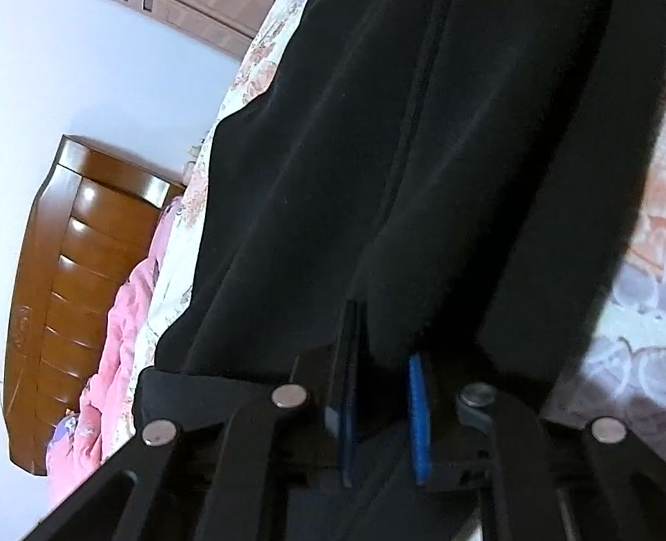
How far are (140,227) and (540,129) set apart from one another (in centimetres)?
169.3

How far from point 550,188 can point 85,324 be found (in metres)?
1.91

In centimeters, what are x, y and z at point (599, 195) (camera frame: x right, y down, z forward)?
(6.7, -1.7, 8.9)

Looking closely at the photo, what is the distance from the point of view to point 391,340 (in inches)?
4.12

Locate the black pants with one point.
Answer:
(455, 86)

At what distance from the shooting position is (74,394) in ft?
5.50

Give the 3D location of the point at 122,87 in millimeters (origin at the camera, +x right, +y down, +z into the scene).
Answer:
(-910, -724, 1493)

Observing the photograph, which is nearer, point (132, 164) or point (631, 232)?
point (631, 232)

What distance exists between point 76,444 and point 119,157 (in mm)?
1161

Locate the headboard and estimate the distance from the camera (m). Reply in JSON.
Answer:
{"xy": [77, 279], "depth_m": 1.550}

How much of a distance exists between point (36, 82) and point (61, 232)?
25.25 inches

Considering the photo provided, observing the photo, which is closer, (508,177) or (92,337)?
(508,177)

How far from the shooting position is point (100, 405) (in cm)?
134.2

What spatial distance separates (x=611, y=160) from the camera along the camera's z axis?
0.286ft

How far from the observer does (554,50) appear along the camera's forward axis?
90mm

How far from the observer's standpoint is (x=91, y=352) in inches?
64.62

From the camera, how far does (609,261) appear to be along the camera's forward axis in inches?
3.52

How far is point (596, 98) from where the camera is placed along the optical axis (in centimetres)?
8.9

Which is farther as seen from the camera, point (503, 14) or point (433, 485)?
point (503, 14)
